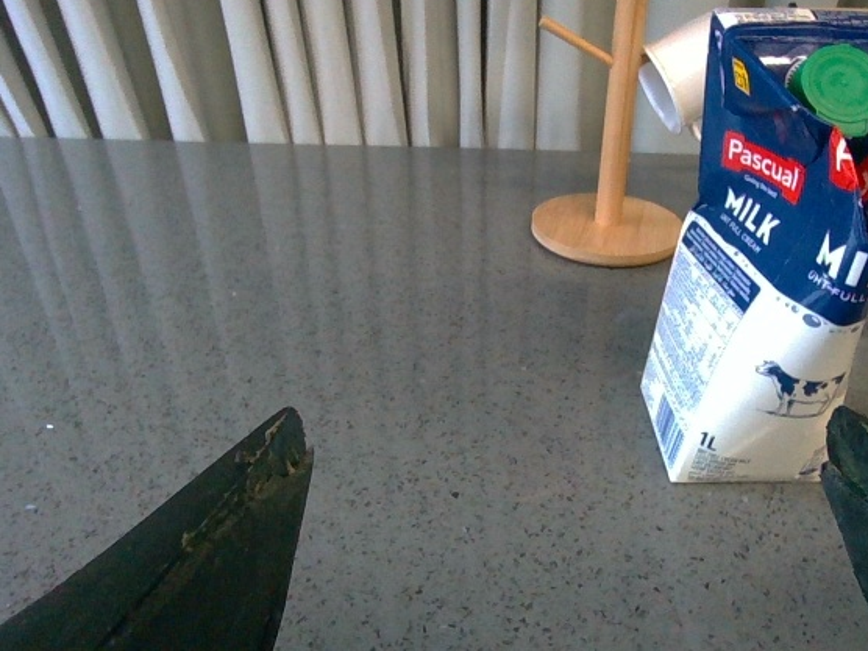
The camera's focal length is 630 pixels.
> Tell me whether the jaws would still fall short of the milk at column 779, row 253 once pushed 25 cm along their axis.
No
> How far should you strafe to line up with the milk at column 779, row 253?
Right by 3.8 in
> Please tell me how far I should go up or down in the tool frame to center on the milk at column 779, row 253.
Down by 1.4 in
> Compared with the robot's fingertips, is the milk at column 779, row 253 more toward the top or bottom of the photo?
Top
